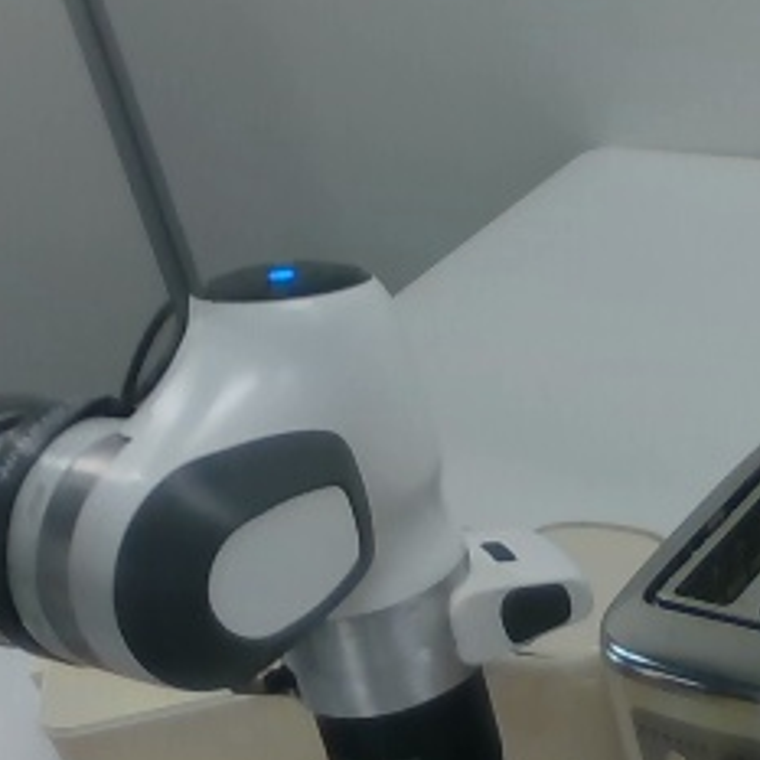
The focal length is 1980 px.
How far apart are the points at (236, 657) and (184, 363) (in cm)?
11.1
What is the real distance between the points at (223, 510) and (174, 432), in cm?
3.8
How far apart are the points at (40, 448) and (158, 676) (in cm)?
10.1
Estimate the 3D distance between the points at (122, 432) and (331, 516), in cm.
8.2
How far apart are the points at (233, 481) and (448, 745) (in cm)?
17.6
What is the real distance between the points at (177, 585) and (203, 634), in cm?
2.1
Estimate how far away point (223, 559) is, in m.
0.692
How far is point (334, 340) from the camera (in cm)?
73.6
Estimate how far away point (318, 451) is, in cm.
72.6
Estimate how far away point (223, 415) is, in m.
0.713
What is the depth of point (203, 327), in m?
0.735
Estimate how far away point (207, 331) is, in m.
0.733
